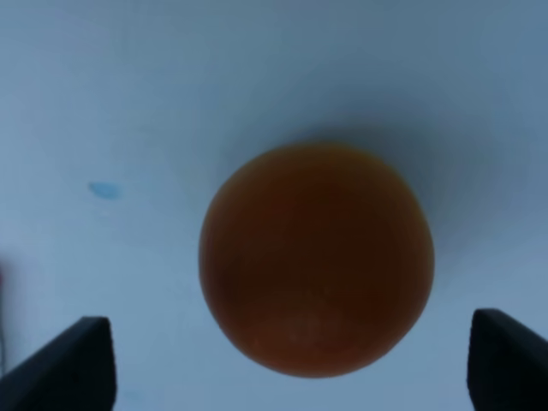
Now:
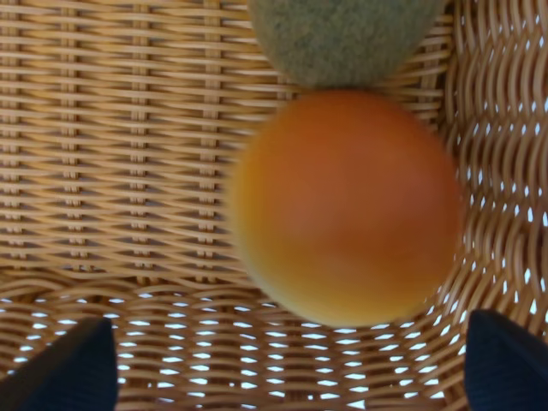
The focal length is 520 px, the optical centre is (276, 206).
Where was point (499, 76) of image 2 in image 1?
out of view
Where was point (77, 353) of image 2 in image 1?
on the gripper
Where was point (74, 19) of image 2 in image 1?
out of view
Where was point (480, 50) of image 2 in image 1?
out of view
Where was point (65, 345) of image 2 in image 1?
on the gripper
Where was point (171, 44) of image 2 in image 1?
out of view
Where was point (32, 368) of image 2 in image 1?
on the gripper
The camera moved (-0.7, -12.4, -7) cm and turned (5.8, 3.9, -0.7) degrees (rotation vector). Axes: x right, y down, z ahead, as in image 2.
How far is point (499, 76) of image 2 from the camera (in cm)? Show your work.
In image 1: out of view, so can't triangulate
Depth by eye ≈ 16.2 cm
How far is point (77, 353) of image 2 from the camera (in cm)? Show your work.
In image 1: it moves with the camera, so can't triangulate
Depth by eye ≈ 9.6 cm
